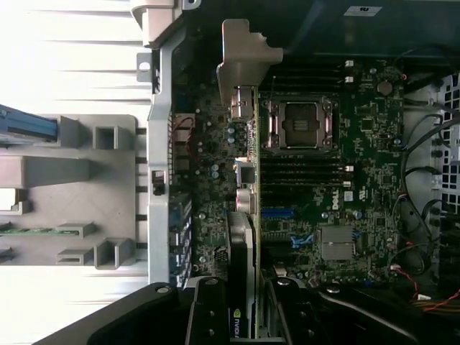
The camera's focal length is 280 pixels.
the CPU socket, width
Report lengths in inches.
3.2 inches

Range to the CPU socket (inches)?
14.7 inches

